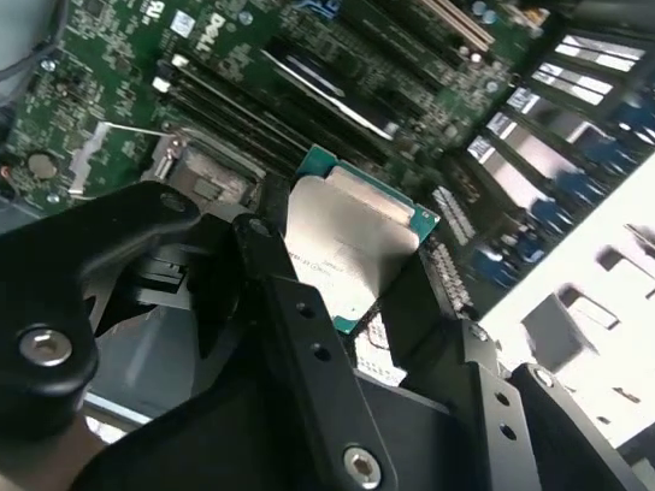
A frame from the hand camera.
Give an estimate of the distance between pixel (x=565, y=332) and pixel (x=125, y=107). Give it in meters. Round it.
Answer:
0.34
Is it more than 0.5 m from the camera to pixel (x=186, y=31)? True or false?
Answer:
False.
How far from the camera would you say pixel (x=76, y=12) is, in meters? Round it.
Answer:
0.31
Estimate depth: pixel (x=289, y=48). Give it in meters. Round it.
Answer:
0.26
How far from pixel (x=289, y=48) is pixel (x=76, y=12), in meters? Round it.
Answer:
0.16
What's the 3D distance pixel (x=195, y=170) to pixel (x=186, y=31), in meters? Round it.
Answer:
0.10
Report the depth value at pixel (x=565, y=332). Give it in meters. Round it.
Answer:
0.31
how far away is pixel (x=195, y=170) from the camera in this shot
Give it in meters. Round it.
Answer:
0.36
